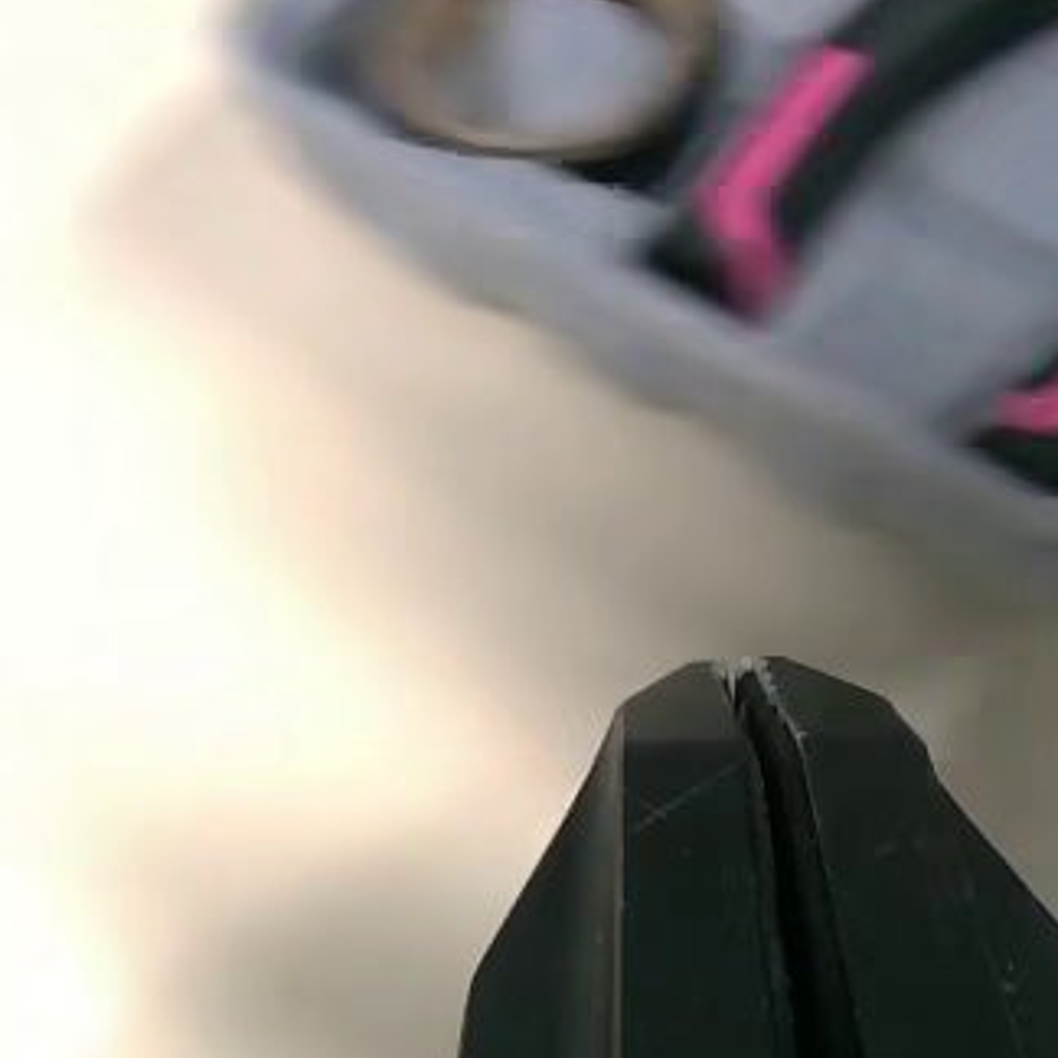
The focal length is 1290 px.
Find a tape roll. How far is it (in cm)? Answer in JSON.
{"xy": [435, 8], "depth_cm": 15.9}
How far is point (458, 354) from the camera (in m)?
0.14
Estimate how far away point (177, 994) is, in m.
0.12
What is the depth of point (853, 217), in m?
0.14
